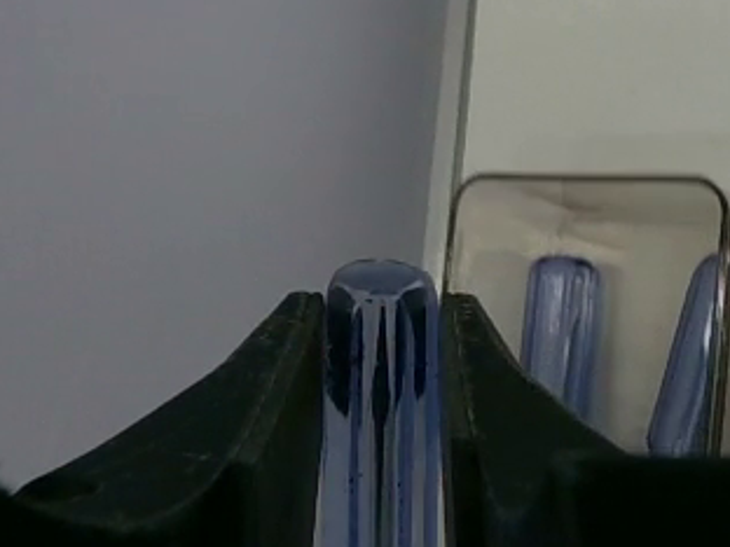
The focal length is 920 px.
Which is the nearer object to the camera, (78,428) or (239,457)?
(239,457)

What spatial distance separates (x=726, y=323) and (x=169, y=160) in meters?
0.173

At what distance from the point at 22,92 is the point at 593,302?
0.571 ft

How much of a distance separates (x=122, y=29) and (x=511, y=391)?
0.215 m

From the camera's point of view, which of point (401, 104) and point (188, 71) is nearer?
point (188, 71)

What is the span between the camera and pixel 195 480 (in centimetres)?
7.8

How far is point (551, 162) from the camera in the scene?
30.3cm

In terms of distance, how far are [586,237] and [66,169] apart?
6.22 inches

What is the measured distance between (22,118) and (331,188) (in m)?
0.122

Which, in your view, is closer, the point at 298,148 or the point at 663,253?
the point at 663,253

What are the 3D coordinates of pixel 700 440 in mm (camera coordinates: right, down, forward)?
(92, 45, 247)

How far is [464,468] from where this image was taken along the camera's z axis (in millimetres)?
82

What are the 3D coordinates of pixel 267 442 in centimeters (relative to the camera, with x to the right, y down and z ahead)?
(-0.9, 1.6, 8.8)

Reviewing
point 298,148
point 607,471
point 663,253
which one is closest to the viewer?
point 607,471

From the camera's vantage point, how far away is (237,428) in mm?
92

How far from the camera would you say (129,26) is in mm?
277

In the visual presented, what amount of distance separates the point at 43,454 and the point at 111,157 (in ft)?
0.285

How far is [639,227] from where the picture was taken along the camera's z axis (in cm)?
27.7

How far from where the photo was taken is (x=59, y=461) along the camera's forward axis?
0.873 feet

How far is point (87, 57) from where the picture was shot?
0.267 metres

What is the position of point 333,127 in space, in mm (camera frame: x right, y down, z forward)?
(-12, -55, 342)

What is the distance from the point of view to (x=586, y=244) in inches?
11.30

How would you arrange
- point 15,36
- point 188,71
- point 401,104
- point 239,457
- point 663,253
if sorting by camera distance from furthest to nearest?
point 401,104
point 188,71
point 663,253
point 15,36
point 239,457
